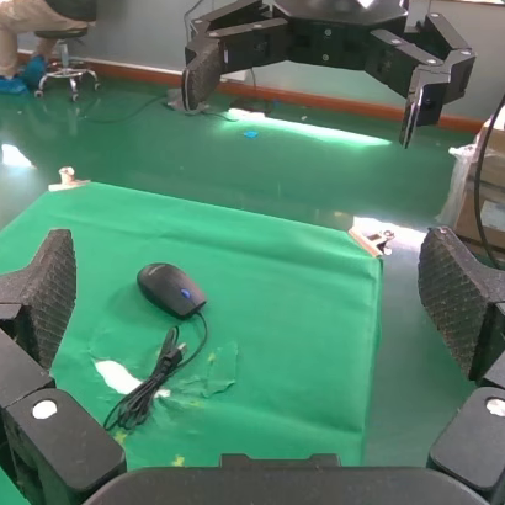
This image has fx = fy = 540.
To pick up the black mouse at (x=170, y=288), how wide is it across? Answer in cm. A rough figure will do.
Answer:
6 cm
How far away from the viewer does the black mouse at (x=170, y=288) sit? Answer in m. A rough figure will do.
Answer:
0.73 m
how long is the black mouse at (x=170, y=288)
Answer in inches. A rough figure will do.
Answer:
4 in
